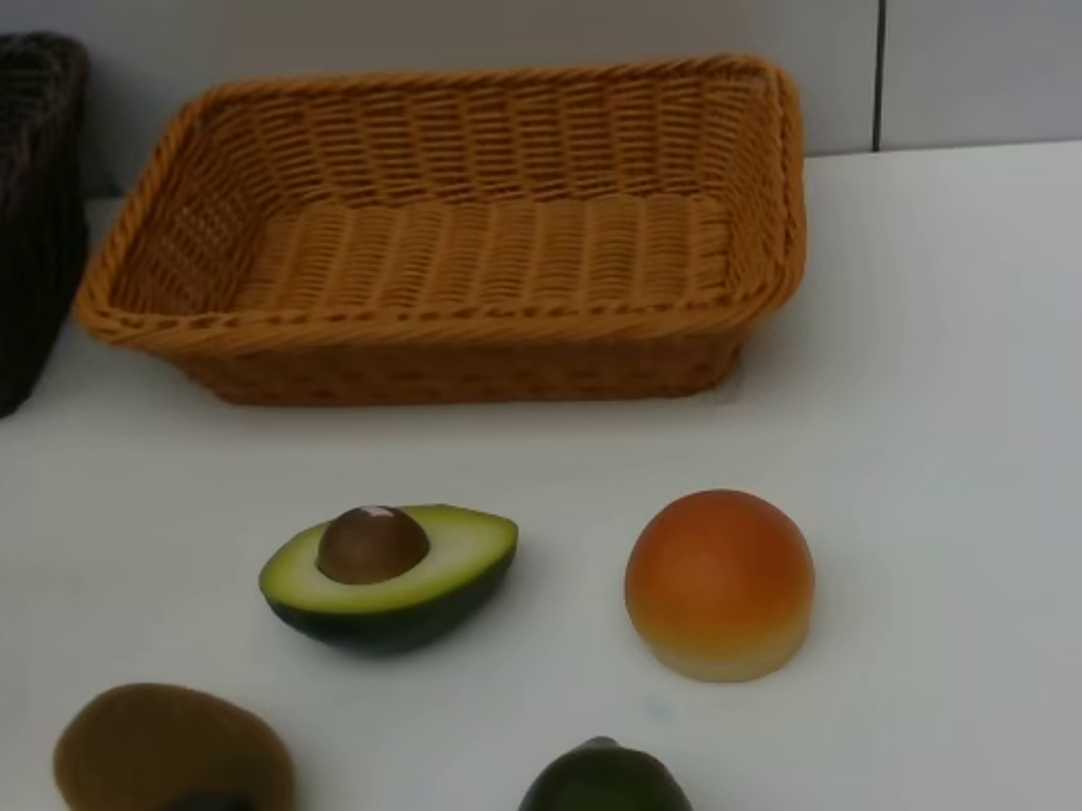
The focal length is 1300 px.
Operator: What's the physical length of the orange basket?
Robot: close to 29.8 cm
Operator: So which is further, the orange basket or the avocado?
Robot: The orange basket is further.
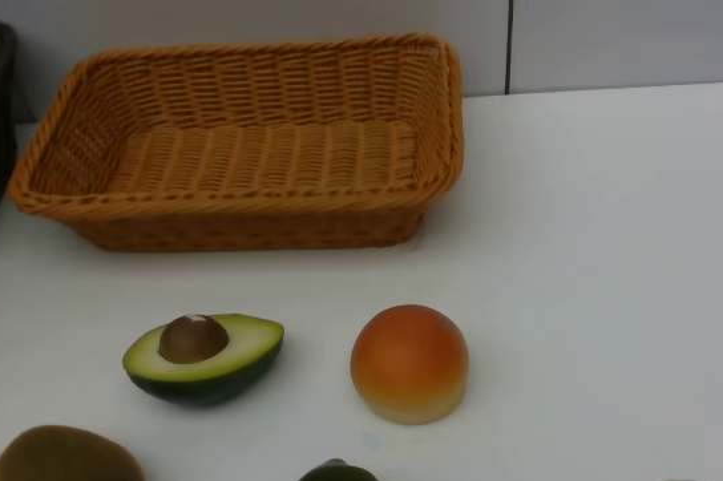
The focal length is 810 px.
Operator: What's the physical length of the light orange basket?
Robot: close to 29.9 cm
